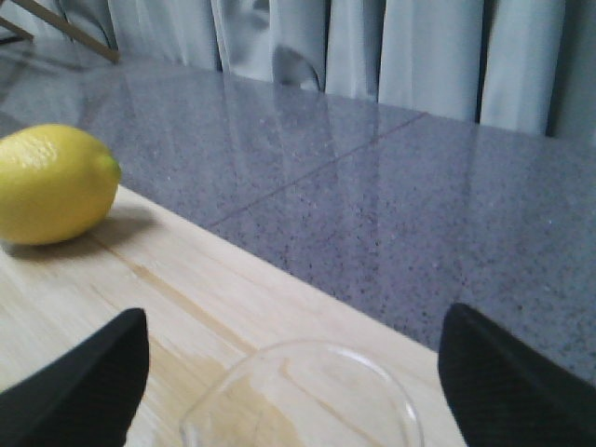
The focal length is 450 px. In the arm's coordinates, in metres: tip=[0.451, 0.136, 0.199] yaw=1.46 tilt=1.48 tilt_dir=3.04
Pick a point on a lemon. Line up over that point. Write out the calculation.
Lemon: pixel (59, 172)
Spot straight below the gripper: below the picture
Gap right in the picture ≈ -0.127 m
Gap up in the picture ≈ 0.138 m
Picture right, in the arm's axes = (cos(yaw), sin(yaw)) = (cos(1.46), sin(1.46)) = (0.111, 0.994)
Picture up, in the arm's axes = (-sin(yaw), cos(yaw)) = (-0.994, 0.111)
Move = gap right · picture right + gap up · picture up = -0.127 · (0.111, 0.994) + 0.138 · (-0.994, 0.111) = (-0.151, -0.111) m
Target = tip + move = (0.451, 0.136) + (-0.151, -0.111) = (0.300, 0.025) m
Distance to move = √((-0.151)² + (-0.111)²) = 0.187 m
Already lined up (within 0.02 m)? 0.187 ≥ 0.02, so no
